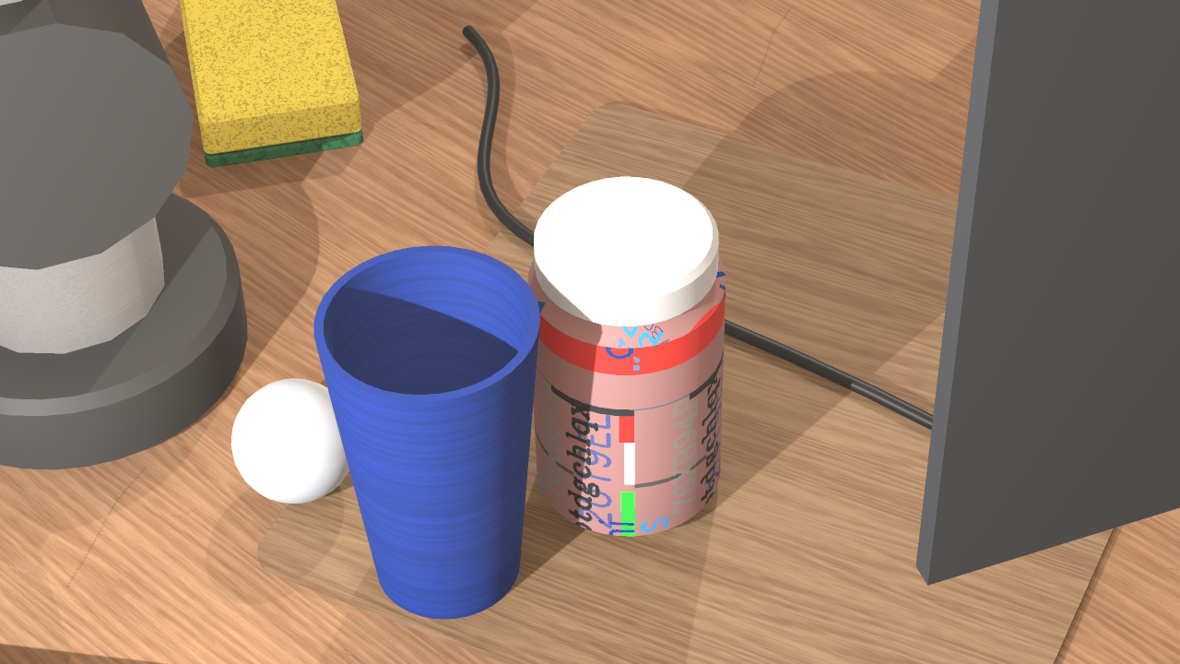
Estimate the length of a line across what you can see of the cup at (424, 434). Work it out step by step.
Real size ~ 6.1 cm
Endpoints: (345, 456), (532, 406)
Size in the image = sqrt((532 - 345)**2 + (456 - 406)**2) = 194 px
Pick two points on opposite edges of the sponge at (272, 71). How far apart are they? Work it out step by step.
Real size ~ 6.4 cm
Endpoints: (192, 84), (349, 60)
Size in the image = sqrt((349 - 192)**2 + (84 - 60)**2) = 159 px
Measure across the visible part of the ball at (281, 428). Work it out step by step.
Real size ~ 4.2 cm
Endpoints: (270, 383), (301, 503)
Size in the image = sqrt((301 - 270)**2 + (503 - 383)**2) = 124 px
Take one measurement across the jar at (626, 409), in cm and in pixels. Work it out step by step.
Real size ~ 12.3 cm
Endpoints: (626, 177), (626, 535)
Size in the image = 535 - 177 = 358 px
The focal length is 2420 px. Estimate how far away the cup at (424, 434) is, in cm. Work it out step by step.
Distance = focal length * real size / size in the image = 2420 * 6.1 / 194 = 76.1 cm
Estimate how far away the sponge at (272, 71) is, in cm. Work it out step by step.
Distance = focal length * real size / size in the image = 2420 * 6.4 / 159 = 97.4 cm
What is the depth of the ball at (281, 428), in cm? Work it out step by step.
Distance = focal length * real size / size in the image = 2420 * 4.2 / 124 = 82.0 cm
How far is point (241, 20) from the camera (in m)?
1.001
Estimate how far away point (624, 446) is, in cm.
78.5
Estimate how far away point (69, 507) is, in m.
0.840
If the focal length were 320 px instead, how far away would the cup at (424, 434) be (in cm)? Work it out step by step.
Distance = focal length * real size / size in the image = 320 * 6.1 / 194 = 10.1 cm
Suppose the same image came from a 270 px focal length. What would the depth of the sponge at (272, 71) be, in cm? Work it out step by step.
Distance = focal length * real size / size in the image = 270 * 6.4 / 159 = 10.9 cm
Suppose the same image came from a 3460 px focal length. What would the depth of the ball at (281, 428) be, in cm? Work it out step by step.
Distance = focal length * real size / size in the image = 3460 * 4.2 / 124 = 117.2 cm
